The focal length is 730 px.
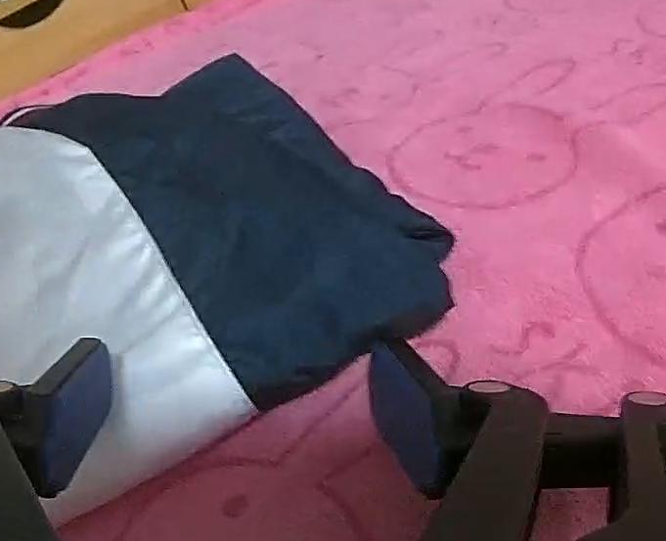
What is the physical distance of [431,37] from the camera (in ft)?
1.187

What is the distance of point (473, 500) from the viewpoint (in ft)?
0.240

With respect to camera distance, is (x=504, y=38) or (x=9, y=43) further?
(x=9, y=43)

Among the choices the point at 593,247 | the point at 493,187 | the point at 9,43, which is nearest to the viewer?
the point at 593,247

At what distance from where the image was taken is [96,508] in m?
0.165

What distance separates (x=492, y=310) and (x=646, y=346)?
0.140ft

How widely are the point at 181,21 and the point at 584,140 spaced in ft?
1.432

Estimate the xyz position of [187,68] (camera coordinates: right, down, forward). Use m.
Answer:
(-0.096, -0.133, 0.469)

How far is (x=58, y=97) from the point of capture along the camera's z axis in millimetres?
547

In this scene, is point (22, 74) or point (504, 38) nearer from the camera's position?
point (504, 38)

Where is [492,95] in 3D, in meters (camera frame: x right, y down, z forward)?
(0.065, -0.068, 0.284)

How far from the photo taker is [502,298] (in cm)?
18.7

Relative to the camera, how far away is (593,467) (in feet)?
0.299

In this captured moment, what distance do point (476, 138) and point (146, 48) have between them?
39.0 centimetres

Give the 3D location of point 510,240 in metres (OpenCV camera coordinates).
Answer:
(0.051, -0.008, 0.206)

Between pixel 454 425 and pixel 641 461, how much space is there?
1.06 inches

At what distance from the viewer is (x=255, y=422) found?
174 millimetres

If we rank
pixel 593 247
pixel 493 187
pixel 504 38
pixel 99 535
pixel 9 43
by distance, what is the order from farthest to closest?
pixel 9 43, pixel 504 38, pixel 493 187, pixel 593 247, pixel 99 535

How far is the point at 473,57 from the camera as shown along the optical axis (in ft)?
1.062

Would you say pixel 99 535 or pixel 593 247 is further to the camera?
pixel 593 247

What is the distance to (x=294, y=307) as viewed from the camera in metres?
0.182

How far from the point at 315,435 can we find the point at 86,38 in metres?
0.530

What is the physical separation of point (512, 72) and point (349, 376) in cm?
17.4
